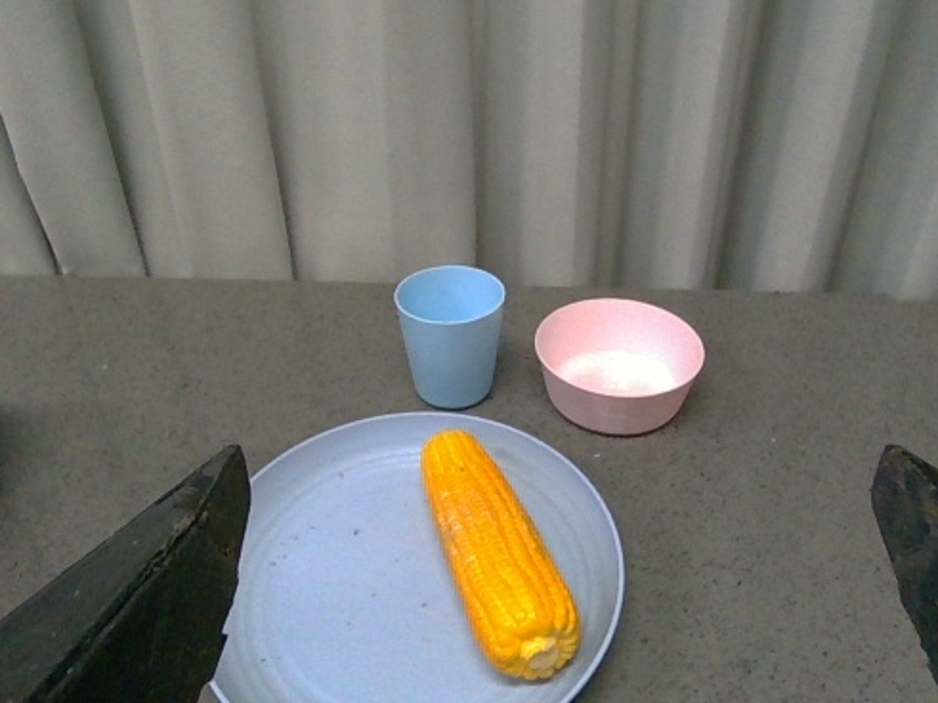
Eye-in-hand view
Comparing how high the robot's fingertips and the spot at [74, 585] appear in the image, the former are higher.
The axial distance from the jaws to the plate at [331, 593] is 198 millimeters.
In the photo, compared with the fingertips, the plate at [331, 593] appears lower.
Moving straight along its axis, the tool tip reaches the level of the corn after 188 millimeters.
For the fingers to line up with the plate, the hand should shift 90 millimeters left.
